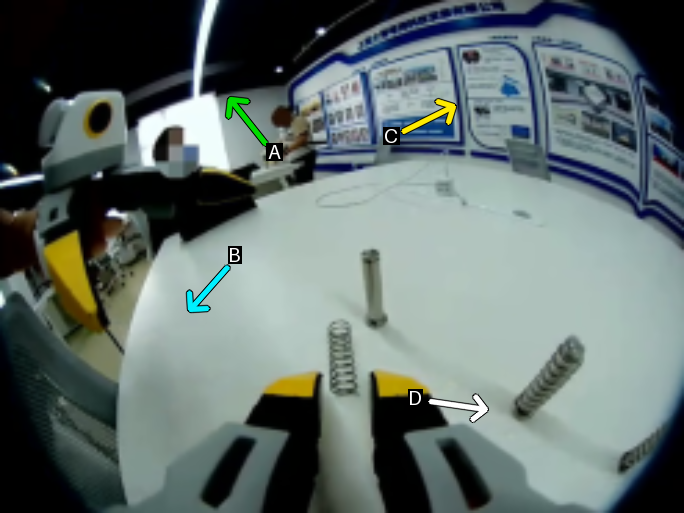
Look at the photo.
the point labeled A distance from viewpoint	333.2 cm
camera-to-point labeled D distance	8.6 cm
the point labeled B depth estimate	21.4 cm
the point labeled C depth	166.4 cm
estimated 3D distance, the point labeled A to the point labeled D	511.0 cm
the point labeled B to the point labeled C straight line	243.4 cm
